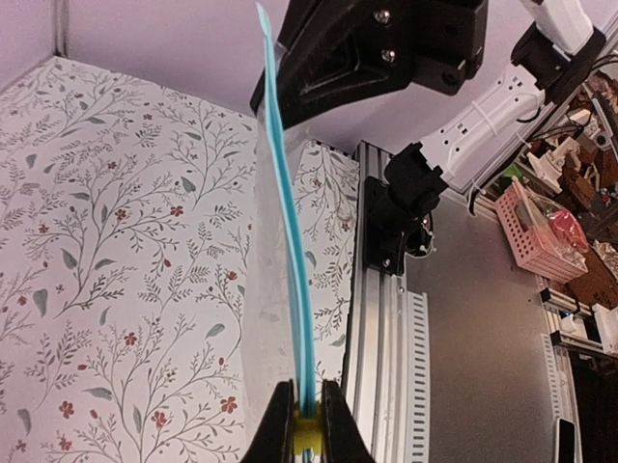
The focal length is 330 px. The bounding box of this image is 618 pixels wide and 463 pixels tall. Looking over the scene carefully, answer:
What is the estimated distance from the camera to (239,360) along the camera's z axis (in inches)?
13.07

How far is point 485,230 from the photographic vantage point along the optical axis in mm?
672

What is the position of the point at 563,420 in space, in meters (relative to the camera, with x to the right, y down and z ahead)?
(0.493, 0.370, 0.420)

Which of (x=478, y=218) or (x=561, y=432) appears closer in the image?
(x=561, y=432)

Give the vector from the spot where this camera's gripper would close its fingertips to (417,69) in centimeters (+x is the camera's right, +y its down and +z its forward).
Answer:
(5.3, -12.7, 4.6)

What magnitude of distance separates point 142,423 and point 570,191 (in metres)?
2.795

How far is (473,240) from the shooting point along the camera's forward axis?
63.0cm

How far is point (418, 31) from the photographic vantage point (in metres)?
0.124

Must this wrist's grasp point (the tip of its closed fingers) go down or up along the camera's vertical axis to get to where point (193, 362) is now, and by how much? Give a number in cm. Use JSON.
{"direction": "down", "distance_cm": 9.0}

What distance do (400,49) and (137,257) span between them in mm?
350

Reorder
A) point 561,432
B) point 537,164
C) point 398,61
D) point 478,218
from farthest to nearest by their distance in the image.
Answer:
point 537,164 > point 478,218 > point 561,432 > point 398,61

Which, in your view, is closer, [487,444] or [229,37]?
[487,444]

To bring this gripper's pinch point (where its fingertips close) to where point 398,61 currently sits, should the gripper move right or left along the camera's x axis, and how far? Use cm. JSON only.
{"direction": "right", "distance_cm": 4.1}

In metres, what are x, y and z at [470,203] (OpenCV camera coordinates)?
(0.384, -0.056, 0.702)

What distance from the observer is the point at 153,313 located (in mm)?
324

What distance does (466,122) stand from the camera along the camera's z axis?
1.279ft

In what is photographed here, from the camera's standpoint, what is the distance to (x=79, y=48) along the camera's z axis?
0.553m

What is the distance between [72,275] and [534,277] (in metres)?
0.885

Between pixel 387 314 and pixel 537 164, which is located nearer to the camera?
pixel 387 314

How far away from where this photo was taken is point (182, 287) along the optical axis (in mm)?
355

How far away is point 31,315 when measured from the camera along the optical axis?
0.260 metres

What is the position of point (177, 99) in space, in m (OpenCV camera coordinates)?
(-0.238, -0.235, 0.547)

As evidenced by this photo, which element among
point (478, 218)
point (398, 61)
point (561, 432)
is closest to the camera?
point (398, 61)

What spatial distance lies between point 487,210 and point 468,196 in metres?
0.073

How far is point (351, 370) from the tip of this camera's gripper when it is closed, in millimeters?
307

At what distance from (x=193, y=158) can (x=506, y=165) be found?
636mm

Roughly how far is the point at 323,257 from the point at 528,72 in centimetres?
38.7
